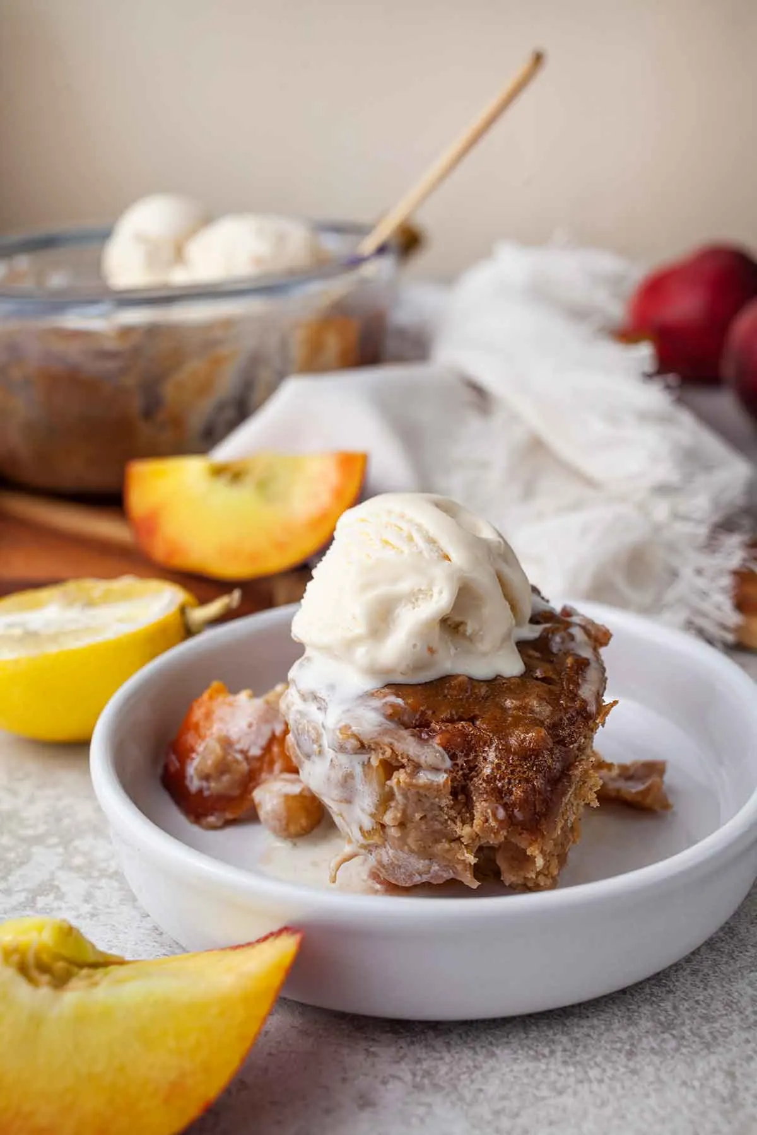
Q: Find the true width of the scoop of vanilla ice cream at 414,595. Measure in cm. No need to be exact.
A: Roughly 5 centimeters
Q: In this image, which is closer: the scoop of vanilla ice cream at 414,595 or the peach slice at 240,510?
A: The scoop of vanilla ice cream
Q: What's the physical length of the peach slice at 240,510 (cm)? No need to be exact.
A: Roughly 7 centimeters
